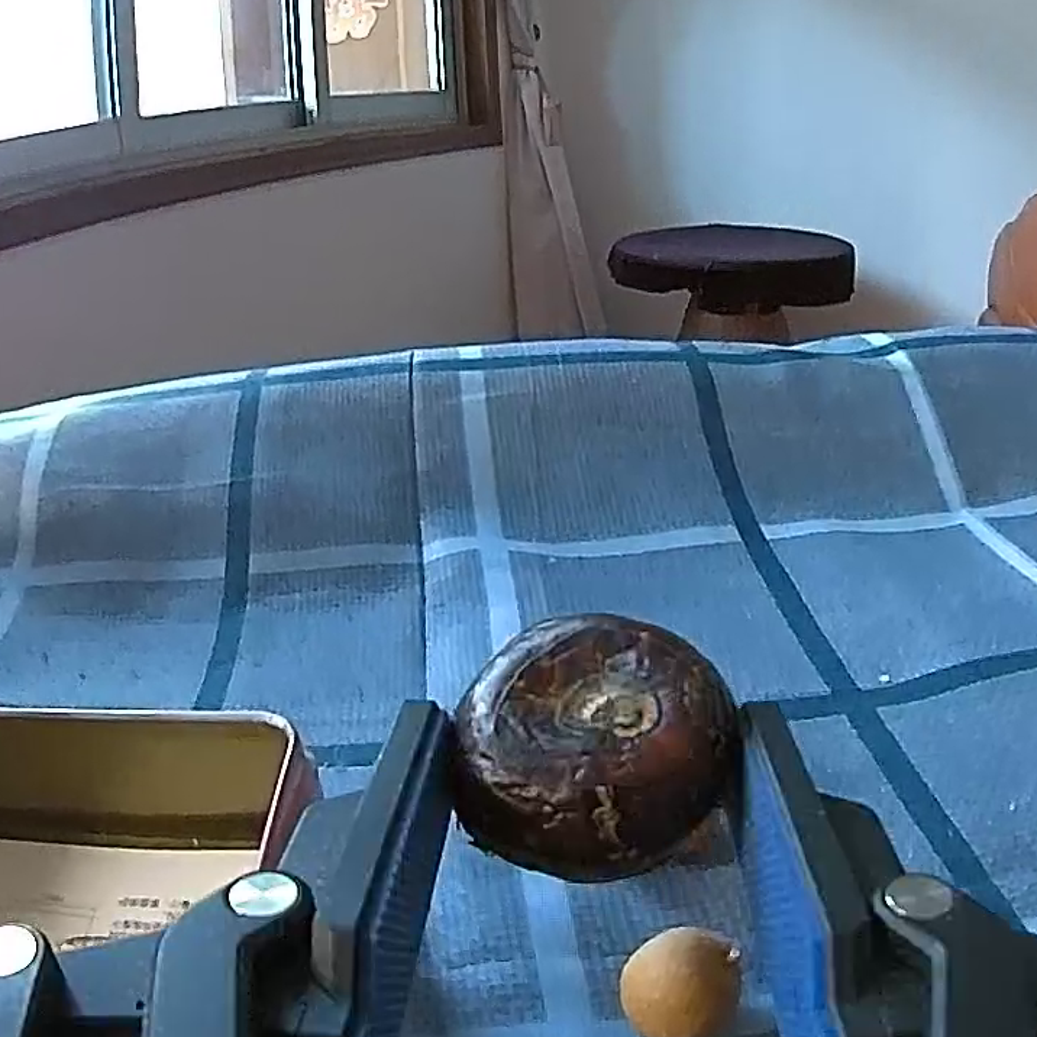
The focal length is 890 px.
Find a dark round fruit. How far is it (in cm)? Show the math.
Pixel: (600, 729)
Opposite edges: (457, 710), (725, 783)
Size in the image = √((725 - 457)² + (783 - 710)²) = 278 px
Actual size ≈ 3.6 cm
Depth = focal length × actual size / size in the image = 890 × 3.6 / 278 = 11.5 cm
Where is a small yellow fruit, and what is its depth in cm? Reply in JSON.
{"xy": [681, 984], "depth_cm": 15.4}
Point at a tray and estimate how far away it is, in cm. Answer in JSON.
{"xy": [165, 781], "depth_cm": 20.4}
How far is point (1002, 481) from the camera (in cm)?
38.5
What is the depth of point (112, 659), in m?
0.292
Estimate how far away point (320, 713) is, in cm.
26.9
